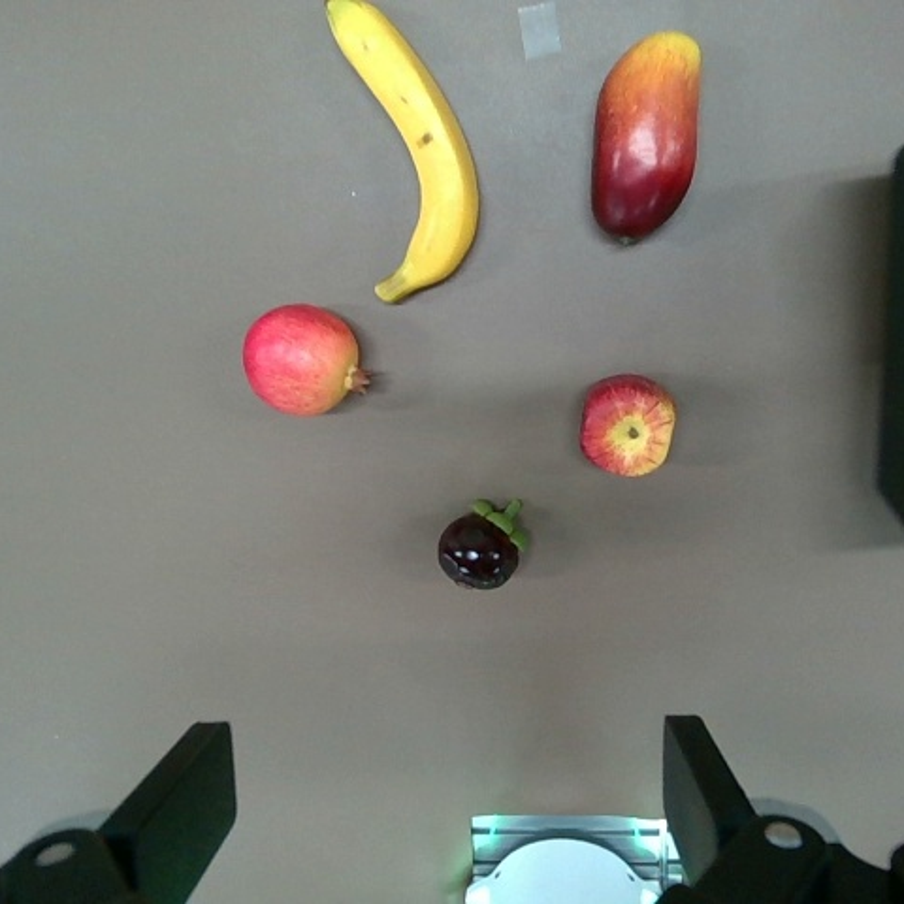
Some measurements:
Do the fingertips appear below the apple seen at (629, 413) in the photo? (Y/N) Y
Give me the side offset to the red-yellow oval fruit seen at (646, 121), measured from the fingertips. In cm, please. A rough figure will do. right 10
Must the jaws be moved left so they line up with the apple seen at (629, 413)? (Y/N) N
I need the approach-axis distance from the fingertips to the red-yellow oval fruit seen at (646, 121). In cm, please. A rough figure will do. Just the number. 28
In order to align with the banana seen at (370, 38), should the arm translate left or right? left
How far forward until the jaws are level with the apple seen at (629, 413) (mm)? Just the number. 326
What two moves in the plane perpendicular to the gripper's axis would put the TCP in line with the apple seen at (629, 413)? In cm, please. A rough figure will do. right 10 and up 6
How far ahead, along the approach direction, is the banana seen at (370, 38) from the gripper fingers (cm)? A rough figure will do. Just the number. 31
